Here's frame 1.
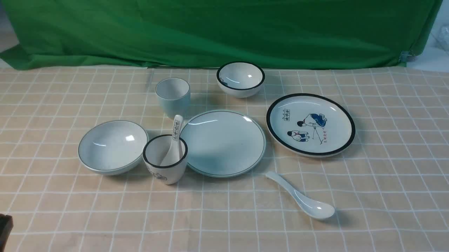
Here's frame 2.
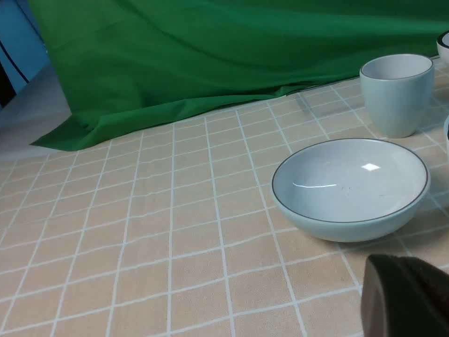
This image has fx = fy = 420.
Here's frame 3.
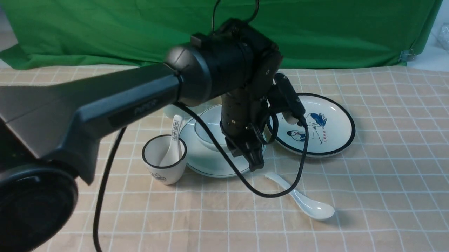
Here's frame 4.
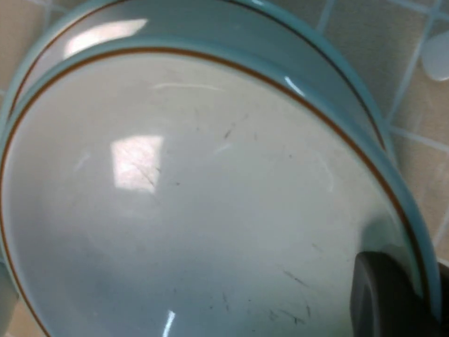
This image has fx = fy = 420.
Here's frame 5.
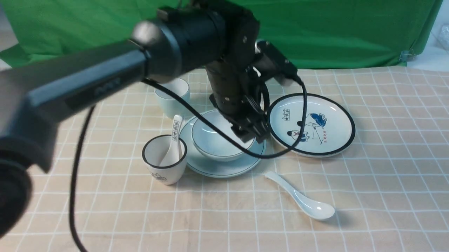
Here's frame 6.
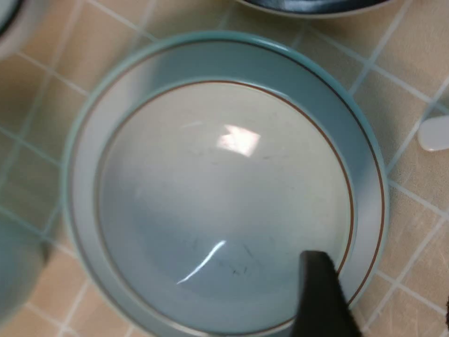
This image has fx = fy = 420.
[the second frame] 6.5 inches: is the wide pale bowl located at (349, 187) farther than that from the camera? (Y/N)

Y

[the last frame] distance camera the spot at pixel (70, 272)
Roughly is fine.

The spot at pixel (70, 272) sits about 10 inches away.

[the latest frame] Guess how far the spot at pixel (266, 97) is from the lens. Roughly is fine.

It's roughly 9 inches from the lens.

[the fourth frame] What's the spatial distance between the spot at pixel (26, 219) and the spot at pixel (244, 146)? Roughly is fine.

The distance is about 3 inches.

